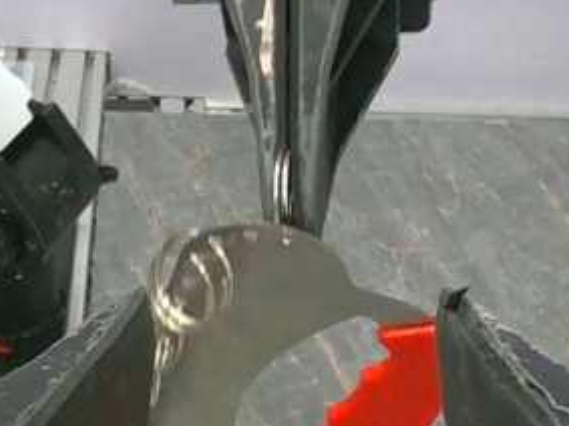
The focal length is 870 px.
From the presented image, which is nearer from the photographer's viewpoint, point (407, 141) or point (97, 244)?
point (97, 244)

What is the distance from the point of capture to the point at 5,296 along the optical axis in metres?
0.509

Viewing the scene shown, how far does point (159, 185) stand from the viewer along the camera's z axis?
677mm

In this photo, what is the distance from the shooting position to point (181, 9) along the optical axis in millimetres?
779

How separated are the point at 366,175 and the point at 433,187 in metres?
0.055

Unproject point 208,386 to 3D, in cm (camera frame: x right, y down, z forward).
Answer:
(-1.9, 4.4, 22.3)

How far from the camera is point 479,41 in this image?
2.719 ft

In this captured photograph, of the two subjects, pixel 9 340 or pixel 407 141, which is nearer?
pixel 9 340

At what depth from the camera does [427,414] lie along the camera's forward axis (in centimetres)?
23.5

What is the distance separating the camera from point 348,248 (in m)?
0.648

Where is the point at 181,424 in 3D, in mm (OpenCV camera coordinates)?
(-26, 55, 227)

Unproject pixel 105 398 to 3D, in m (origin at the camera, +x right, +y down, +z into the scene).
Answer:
(-0.023, 0.024, 0.111)

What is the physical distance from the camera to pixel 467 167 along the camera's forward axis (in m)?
0.736

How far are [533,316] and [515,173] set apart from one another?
16.1 centimetres

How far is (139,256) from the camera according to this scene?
619 mm

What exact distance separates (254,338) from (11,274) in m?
0.301

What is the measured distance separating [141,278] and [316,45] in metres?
0.425

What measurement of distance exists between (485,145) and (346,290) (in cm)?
57.4

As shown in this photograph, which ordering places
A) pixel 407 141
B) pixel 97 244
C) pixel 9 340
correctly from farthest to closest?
pixel 407 141 → pixel 97 244 → pixel 9 340

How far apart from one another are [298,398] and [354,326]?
7.3cm

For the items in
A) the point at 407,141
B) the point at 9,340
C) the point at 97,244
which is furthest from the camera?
the point at 407,141

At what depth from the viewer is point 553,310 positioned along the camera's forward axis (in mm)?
623
